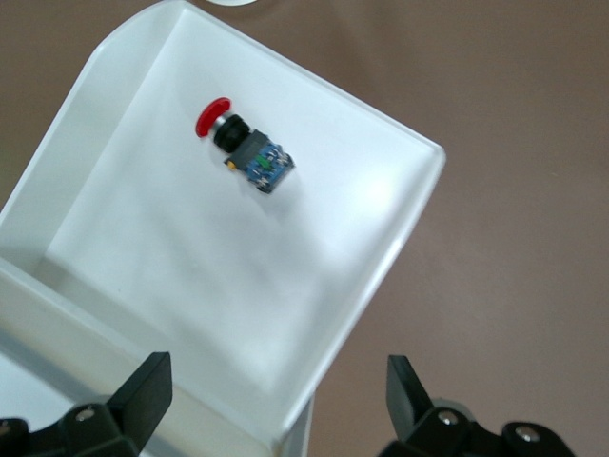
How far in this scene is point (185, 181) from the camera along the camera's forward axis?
0.320 metres

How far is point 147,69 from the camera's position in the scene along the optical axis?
1.048 feet

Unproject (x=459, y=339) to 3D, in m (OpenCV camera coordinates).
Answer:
(0.179, 0.128, 0.430)

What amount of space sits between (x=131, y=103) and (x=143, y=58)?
0.040m

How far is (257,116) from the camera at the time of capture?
312mm

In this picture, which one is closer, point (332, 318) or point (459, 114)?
point (332, 318)

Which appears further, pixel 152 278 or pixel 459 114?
pixel 459 114

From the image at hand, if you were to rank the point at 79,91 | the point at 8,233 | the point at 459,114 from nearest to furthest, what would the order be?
the point at 79,91, the point at 8,233, the point at 459,114

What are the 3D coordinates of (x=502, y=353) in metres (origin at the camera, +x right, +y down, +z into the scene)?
(0.228, 0.144, 0.424)

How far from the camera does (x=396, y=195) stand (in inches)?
11.86

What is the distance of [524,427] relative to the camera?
3.86 inches

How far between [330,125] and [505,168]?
0.237 m

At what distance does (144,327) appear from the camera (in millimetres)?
326

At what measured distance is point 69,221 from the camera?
334 mm

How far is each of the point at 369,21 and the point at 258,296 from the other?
344 millimetres

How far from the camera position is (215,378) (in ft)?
1.048

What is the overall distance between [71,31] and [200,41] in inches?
11.13

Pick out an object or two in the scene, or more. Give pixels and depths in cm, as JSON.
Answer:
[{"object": "button", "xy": [243, 148], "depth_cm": 28.7}]
